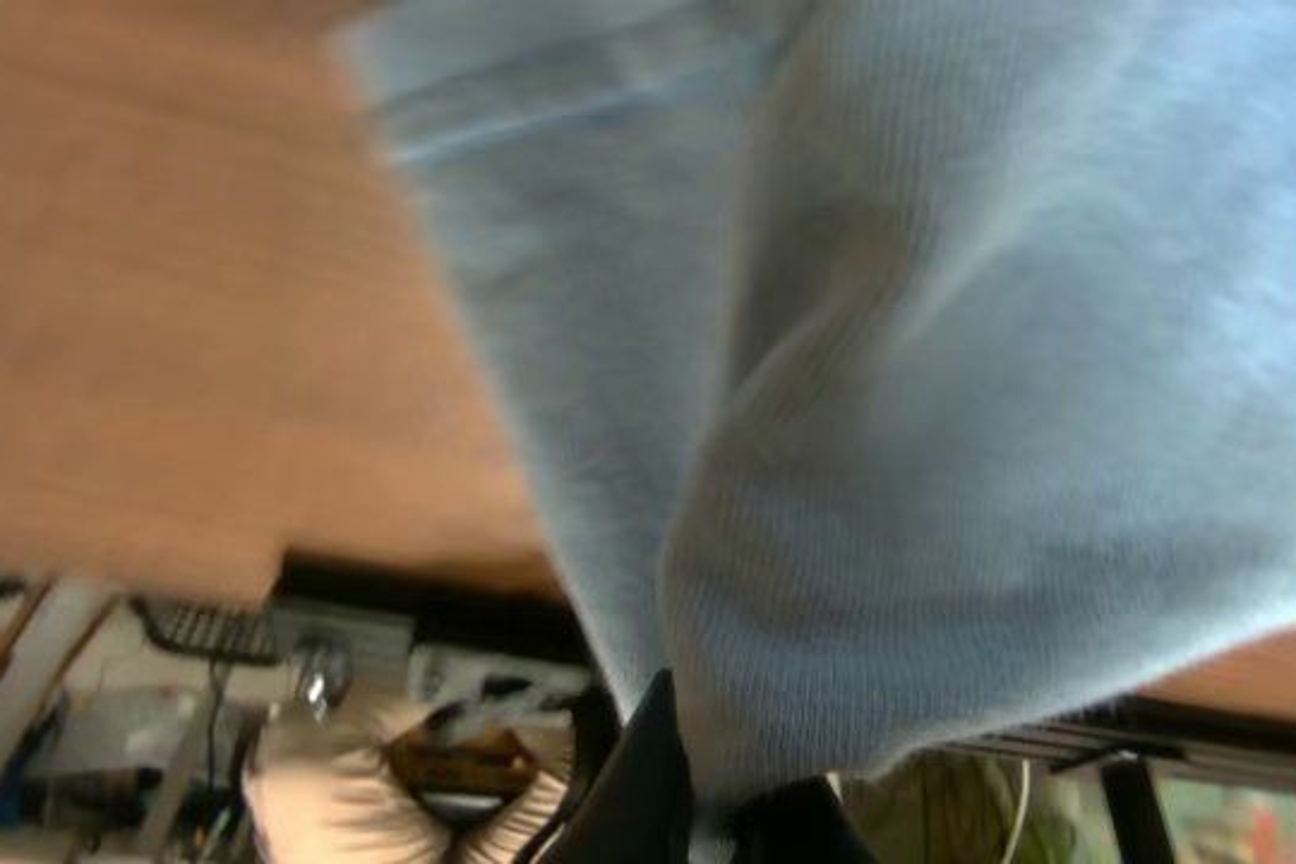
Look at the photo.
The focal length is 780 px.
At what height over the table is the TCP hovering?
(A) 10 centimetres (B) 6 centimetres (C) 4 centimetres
(A) 10 centimetres
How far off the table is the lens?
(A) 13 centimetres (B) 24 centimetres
(A) 13 centimetres
